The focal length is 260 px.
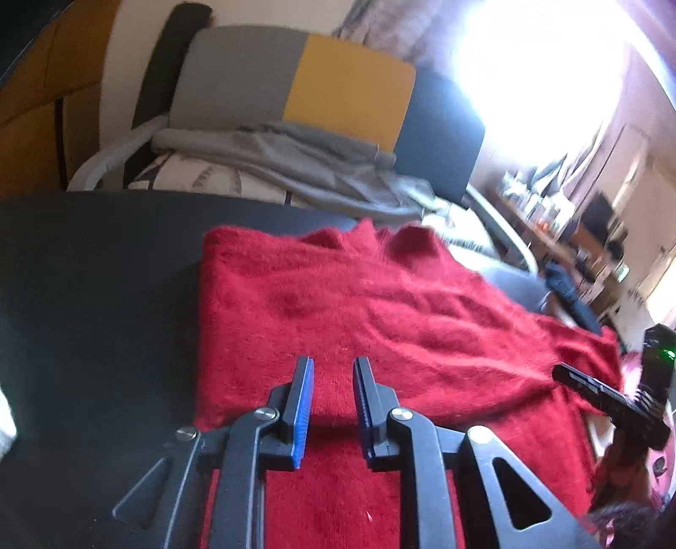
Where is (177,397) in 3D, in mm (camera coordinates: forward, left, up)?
(144, 105, -70)

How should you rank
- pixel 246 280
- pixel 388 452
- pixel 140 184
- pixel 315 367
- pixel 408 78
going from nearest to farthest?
pixel 388 452
pixel 315 367
pixel 246 280
pixel 140 184
pixel 408 78

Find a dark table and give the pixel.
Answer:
(93, 270)

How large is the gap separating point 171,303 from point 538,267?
1.443 metres

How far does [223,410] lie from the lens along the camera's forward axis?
0.395 ft

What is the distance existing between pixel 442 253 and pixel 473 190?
0.816m

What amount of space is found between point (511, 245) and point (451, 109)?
52.9 cm

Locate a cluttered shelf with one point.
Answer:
(562,220)

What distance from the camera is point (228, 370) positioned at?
13.7cm

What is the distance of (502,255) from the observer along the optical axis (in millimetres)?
758

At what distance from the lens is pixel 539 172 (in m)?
1.072

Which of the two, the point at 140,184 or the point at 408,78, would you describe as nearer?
the point at 140,184

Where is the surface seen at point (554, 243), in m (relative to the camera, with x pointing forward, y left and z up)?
(0.960, -1.143, 0.263)

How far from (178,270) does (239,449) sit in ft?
0.669

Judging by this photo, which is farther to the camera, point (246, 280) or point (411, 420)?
point (246, 280)

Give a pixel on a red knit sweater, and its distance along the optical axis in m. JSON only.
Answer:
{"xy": [380, 321], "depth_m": 0.207}

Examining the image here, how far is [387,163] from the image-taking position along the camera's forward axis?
0.736 meters

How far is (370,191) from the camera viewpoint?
63.9 cm

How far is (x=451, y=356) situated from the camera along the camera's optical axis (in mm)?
213

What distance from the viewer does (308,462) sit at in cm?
13.3
